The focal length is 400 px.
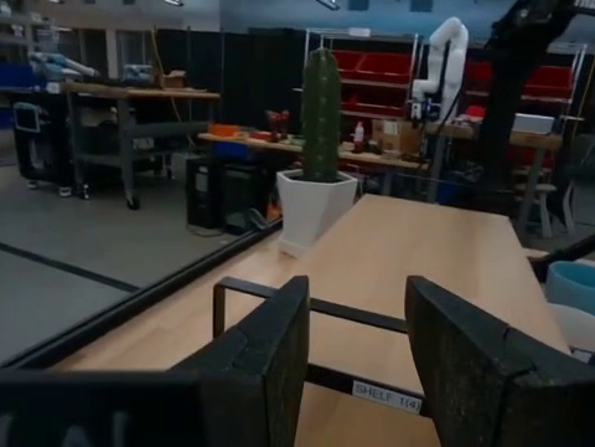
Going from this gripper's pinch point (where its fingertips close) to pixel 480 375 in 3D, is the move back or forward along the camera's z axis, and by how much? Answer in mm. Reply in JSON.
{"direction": "back", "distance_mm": 44}

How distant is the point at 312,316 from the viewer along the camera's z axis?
253 millimetres

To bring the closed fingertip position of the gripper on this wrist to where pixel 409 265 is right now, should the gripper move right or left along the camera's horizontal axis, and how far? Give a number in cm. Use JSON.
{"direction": "right", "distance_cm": 7.9}

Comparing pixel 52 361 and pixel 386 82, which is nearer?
pixel 52 361

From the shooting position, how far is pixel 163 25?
15.086 ft

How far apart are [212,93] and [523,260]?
420.5 cm

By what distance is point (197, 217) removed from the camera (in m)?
3.419

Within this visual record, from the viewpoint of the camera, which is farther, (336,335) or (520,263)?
(520,263)

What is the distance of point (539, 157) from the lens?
216.3 centimetres

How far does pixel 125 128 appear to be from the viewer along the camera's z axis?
11.657 feet

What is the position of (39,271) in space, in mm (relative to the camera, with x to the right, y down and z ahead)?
(-1502, 279, 2432)

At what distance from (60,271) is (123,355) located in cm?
235.7

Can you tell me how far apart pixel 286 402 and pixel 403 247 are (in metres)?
0.321

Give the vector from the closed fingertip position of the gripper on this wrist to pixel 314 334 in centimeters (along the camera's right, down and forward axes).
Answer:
(-0.8, 4.5, 12.5)

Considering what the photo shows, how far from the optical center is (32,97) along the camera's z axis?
3605 millimetres

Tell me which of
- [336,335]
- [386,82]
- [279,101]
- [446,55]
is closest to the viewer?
[336,335]

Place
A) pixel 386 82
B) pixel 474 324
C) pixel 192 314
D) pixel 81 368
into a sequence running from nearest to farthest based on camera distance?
pixel 474 324 < pixel 81 368 < pixel 192 314 < pixel 386 82

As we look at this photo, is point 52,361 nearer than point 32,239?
Yes

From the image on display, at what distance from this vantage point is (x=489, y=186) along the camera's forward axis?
65.4cm

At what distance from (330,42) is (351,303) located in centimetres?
445.9

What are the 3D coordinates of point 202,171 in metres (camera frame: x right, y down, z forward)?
(-0.763, -0.417, 3.324)

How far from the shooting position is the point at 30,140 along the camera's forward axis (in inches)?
149.10

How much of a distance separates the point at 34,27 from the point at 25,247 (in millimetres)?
2974

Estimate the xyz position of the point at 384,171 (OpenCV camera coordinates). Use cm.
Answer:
(66.8, -39.1, 302.7)

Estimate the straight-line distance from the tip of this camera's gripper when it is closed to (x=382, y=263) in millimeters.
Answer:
238

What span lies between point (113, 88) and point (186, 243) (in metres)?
1.555

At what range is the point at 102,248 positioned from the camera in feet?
9.122
